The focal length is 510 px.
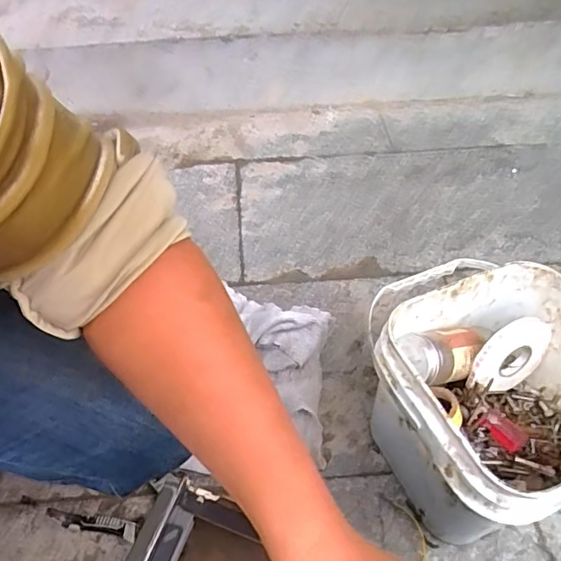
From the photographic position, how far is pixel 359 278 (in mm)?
784

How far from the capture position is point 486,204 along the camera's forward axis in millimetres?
921

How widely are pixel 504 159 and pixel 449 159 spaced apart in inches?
4.51

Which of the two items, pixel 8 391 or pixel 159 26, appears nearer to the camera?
pixel 8 391

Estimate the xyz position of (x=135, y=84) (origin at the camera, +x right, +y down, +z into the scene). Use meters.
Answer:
(-0.290, -0.390, 1.018)

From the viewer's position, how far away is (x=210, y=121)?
40.75 inches

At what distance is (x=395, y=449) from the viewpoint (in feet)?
1.759

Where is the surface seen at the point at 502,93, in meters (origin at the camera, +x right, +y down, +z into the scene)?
(0.511, -0.429, 1.198)

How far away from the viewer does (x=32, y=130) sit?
22.0cm

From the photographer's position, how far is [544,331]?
21.37 inches

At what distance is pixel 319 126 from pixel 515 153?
39.4 centimetres

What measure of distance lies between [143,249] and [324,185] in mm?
683

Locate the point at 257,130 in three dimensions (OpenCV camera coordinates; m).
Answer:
(-0.047, -0.301, 1.030)

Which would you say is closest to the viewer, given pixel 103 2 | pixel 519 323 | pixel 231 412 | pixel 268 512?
pixel 268 512

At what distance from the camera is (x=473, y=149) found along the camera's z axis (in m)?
1.037

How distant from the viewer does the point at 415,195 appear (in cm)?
93.0

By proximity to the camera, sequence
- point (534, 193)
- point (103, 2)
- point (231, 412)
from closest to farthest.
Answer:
point (231, 412)
point (534, 193)
point (103, 2)

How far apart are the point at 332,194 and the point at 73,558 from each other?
2.172 ft

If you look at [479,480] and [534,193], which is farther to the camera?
[534,193]

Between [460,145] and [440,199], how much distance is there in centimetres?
18.7

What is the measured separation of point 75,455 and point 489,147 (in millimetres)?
987

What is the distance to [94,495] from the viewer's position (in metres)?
0.565

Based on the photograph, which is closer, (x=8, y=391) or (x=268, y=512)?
(x=268, y=512)
